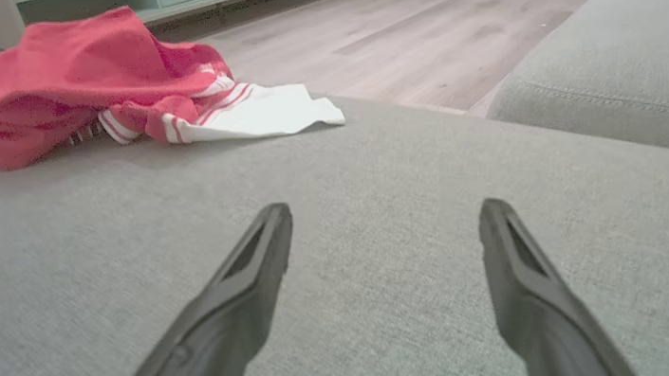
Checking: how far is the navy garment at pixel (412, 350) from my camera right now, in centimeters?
not in the image

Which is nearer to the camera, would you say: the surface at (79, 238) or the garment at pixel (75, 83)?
surface at (79, 238)

